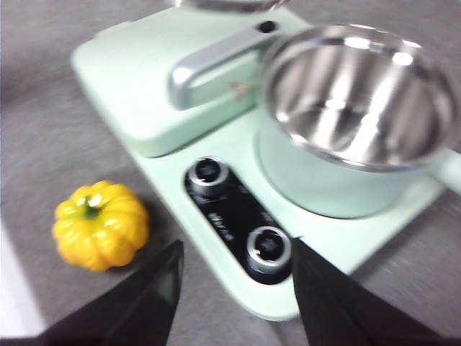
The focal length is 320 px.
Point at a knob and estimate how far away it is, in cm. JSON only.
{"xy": [209, 174], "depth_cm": 29.1}
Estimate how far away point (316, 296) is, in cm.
9.2
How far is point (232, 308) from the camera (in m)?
0.300
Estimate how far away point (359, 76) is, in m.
0.307
